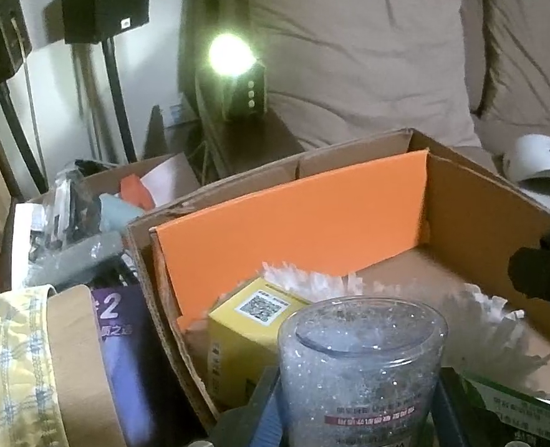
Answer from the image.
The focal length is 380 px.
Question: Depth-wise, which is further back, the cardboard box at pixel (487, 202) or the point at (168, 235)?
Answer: The cardboard box at pixel (487, 202) is deeper.

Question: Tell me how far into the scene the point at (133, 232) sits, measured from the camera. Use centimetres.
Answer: Estimated at 23.3 centimetres.

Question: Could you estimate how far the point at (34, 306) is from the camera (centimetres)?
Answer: Around 26.2 centimetres.

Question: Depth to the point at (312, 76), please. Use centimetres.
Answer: The camera is 68.5 centimetres from the point at (312, 76).

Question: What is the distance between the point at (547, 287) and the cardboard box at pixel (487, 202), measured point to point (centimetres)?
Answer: About 17.8 centimetres.

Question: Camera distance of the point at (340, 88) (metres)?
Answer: The point at (340, 88) sits about 0.699 metres away.

